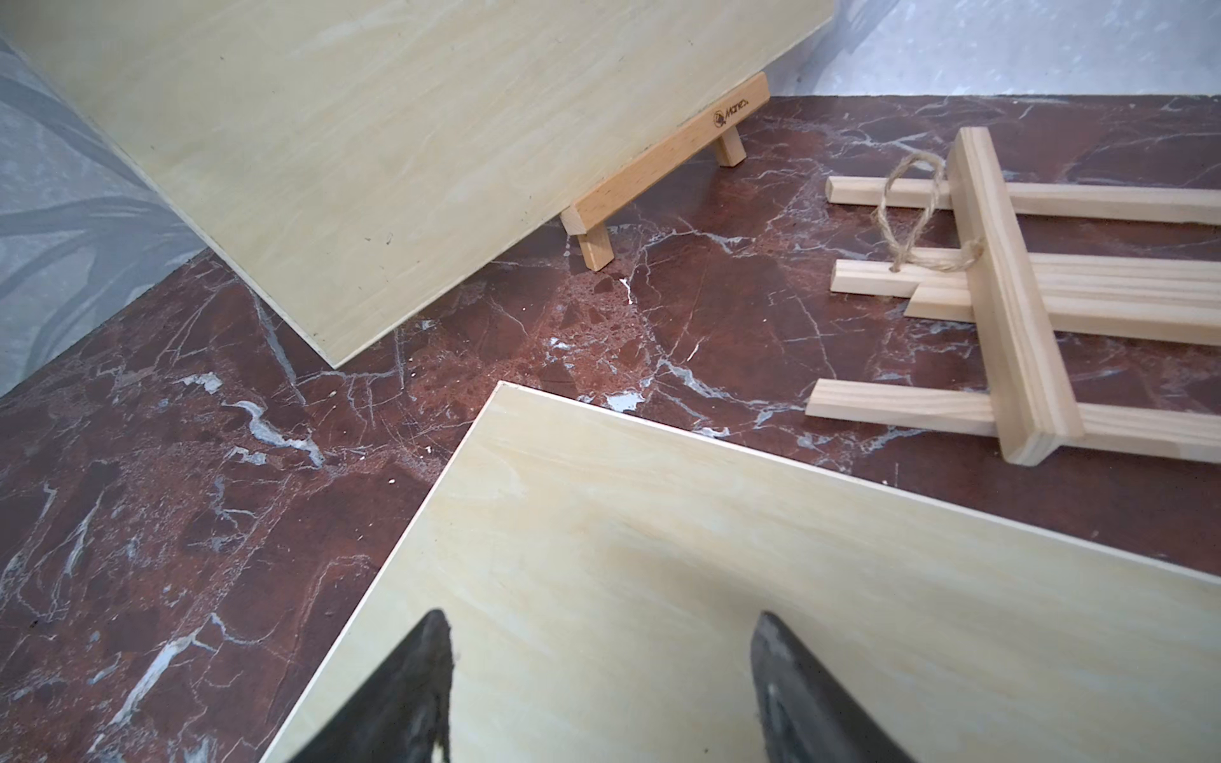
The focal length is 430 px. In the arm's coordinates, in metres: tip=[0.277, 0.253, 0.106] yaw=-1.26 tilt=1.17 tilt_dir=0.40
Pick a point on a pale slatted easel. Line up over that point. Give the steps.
Pale slatted easel: at (1024, 295)
Spot straight below the gripper: (648, 688)
Error right in the picture ≈ 0.184 m
Error up in the picture ≈ 0.131 m
Picture right, in the arm's axes = (cos(yaw), sin(yaw)) = (cos(-1.26), sin(-1.26)) = (0.306, -0.952)
Picture up, in the arm's axes = (-sin(yaw), cos(yaw)) = (0.952, 0.306)
Move = error right × picture right + error up × picture up = 0.184 × (0.306, -0.952) + 0.131 × (0.952, 0.306) = (0.181, -0.135) m
New position = tip + move = (0.277, 0.253) + (0.181, -0.135) = (0.458, 0.118) m
Distance to move = √(0.181² + (-0.135)²) = 0.226 m
Lined up before the move (within 0.02 m)? 0.226 ≥ 0.02, so no
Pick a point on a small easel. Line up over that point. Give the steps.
Small easel: at (714, 125)
Spot straight below the gripper: (648, 688)
Error right in the picture ≈ 0.078 m
Error up in the picture ≈ 0.314 m
Picture right, in the arm's axes = (cos(yaw), sin(yaw)) = (cos(-1.26), sin(-1.26)) = (0.306, -0.952)
Picture up, in the arm's axes = (-sin(yaw), cos(yaw)) = (0.952, 0.306)
Move = error right × picture right + error up × picture up = 0.078 × (0.306, -0.952) + 0.314 × (0.952, 0.306) = (0.323, 0.022) m
New position = tip + move = (0.277, 0.253) + (0.323, 0.022) = (0.600, 0.275) m
Distance to move = √(0.323² + 0.022²) = 0.324 m
Lined up before the move (within 0.02 m)? 0.324 ≥ 0.02, so no
